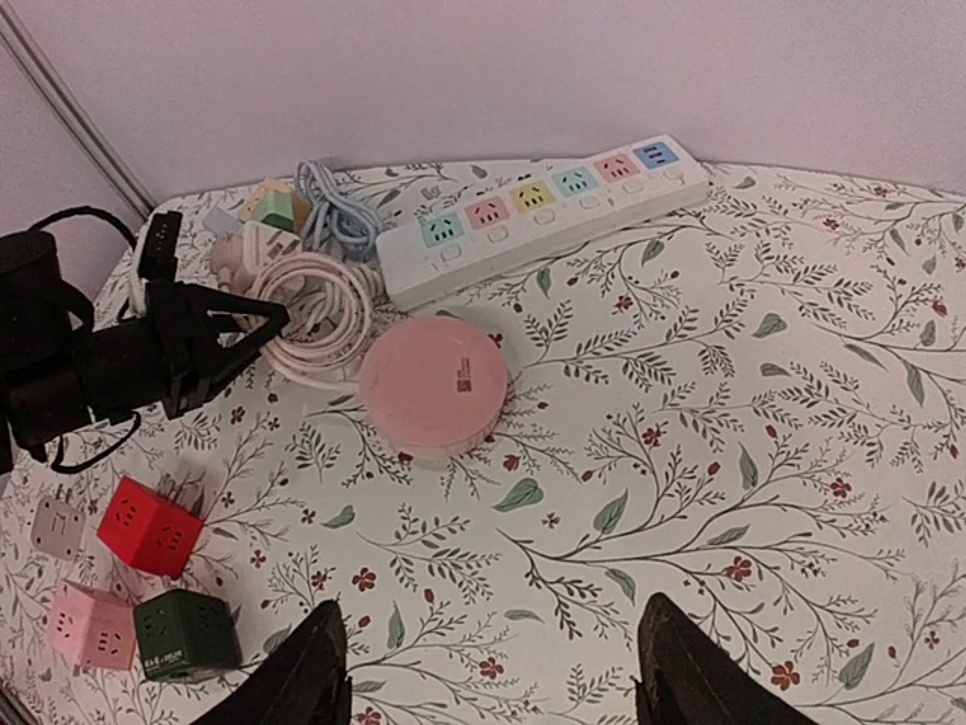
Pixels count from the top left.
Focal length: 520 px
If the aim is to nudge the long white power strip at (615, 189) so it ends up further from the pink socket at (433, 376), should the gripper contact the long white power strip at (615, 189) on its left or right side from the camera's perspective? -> left
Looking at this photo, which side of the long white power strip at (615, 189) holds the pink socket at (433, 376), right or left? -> left
